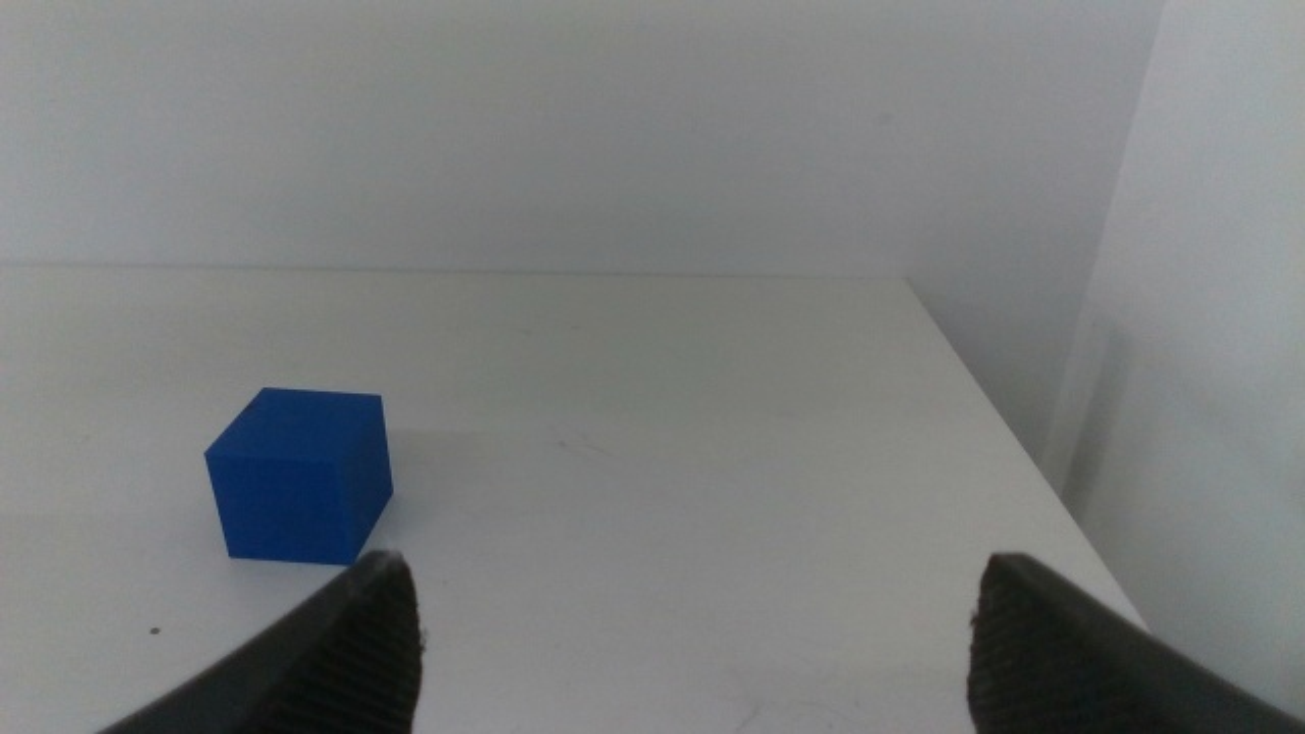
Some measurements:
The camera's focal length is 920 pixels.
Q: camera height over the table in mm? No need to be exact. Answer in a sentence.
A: The lens's height over the table is 243 millimetres.
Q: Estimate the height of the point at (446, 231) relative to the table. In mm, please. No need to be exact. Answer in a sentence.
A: Measured up from the table, the point at (446, 231) is at 29 millimetres.
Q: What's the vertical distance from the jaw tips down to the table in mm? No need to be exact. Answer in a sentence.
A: To bring its tips level with the table, the hand must descend 160 millimetres.
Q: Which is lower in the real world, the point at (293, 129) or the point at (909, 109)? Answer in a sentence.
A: Of the point at (293, 129) and the point at (909, 109), the point at (293, 129) is lower.
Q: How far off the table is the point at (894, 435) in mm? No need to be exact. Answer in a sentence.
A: Measured up from the table, the point at (894, 435) is at 0 millimetres.
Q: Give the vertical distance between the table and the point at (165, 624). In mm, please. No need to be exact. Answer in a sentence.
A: Relative to the table, the height of the point at (165, 624) is 0 millimetres.
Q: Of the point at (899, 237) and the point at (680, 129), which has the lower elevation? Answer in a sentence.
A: Of the point at (899, 237) and the point at (680, 129), the point at (899, 237) is lower.
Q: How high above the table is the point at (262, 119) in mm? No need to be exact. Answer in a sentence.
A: Measured up from the table, the point at (262, 119) is at 102 millimetres.
